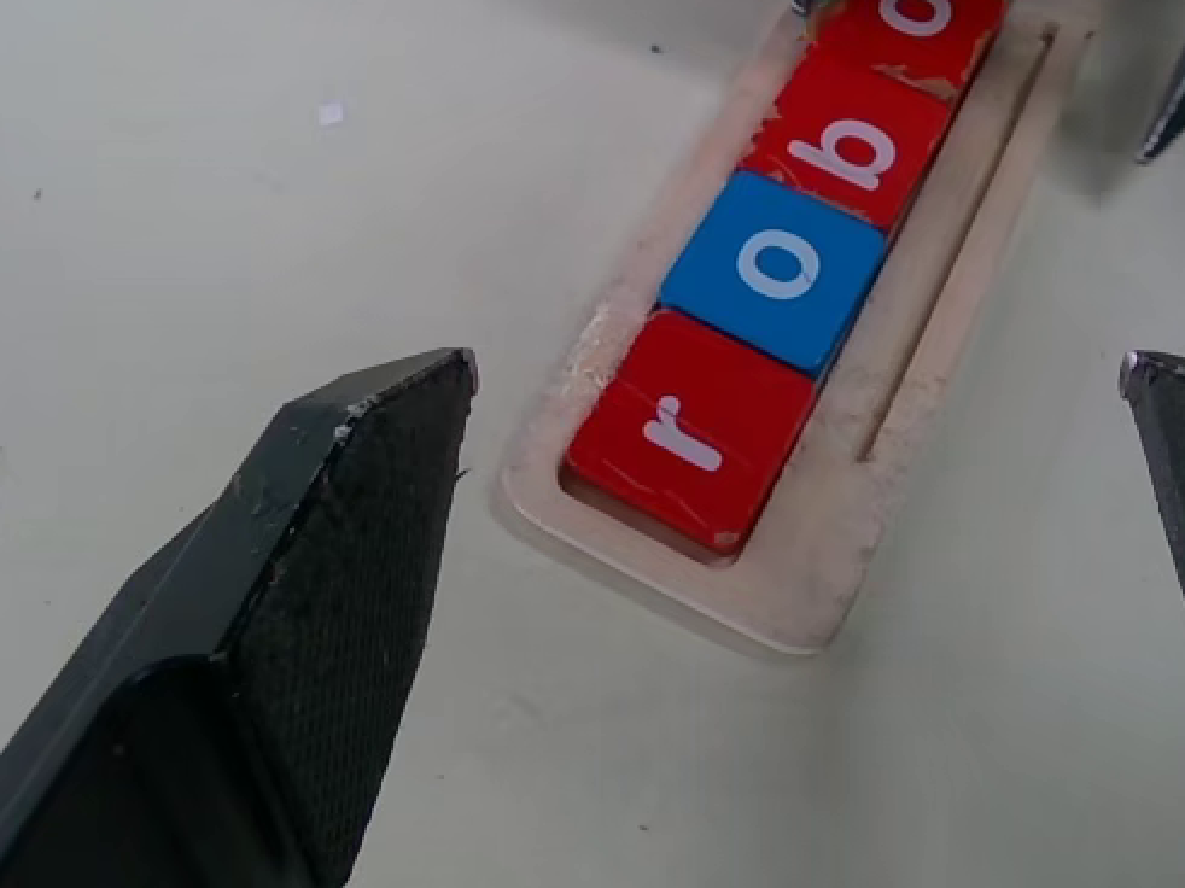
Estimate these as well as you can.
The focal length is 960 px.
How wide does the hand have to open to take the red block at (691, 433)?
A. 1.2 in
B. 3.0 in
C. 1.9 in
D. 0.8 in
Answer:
A. 1.2 in
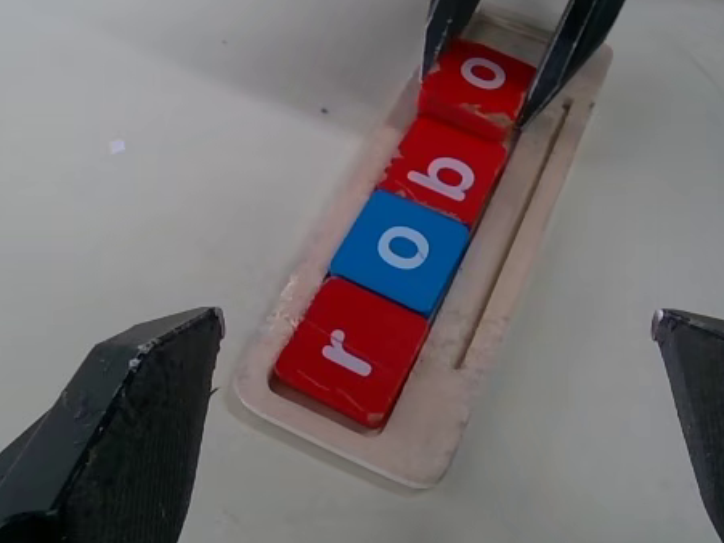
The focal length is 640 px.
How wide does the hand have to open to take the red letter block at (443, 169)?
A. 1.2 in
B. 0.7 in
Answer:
A. 1.2 in
